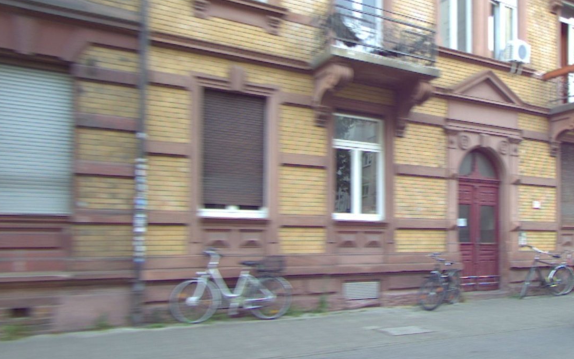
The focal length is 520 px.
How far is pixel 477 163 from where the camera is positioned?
12.6m

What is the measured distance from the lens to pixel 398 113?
34.1 feet

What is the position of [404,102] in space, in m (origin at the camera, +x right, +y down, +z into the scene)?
(2.36, -1.50, 10.31)

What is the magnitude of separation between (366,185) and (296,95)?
7.65 feet

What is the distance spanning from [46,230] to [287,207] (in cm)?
372

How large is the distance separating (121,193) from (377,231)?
476 cm

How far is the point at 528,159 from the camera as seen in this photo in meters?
12.0

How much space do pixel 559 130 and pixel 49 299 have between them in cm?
1126

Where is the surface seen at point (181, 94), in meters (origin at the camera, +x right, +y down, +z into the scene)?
(-1.65, -1.31, 8.89)

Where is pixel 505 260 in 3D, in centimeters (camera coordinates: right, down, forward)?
(510, 180, 1142)

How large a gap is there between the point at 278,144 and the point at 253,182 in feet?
2.61

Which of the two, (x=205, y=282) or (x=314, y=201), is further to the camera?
(x=314, y=201)

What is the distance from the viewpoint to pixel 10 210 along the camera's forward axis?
812 centimetres

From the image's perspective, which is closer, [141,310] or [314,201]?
[141,310]

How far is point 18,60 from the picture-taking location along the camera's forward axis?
8.28m

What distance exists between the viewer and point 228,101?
9.43 meters

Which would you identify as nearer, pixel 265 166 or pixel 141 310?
pixel 141 310

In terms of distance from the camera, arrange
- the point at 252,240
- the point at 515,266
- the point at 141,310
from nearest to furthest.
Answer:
1. the point at 141,310
2. the point at 252,240
3. the point at 515,266

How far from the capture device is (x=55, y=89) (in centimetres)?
852

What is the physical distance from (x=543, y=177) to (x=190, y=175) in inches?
334

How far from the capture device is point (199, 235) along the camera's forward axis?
8888 millimetres

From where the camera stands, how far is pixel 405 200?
10.5m

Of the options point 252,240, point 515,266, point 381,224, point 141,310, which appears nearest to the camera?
point 141,310
